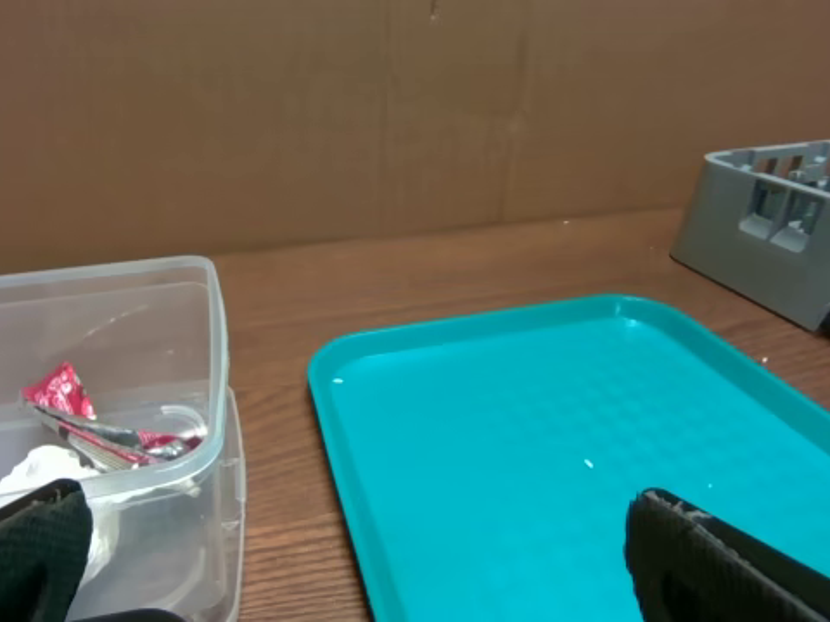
[request] Tell me the sideways distance I'd have to cover to line up with the teal tray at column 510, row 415. Tell me briefly.
[reply] Just about 0.098 m to the right.
[request] How far does the hand need to go straight ahead to be even with the teal tray? Tell me briefly.
[reply] About 0.229 m.
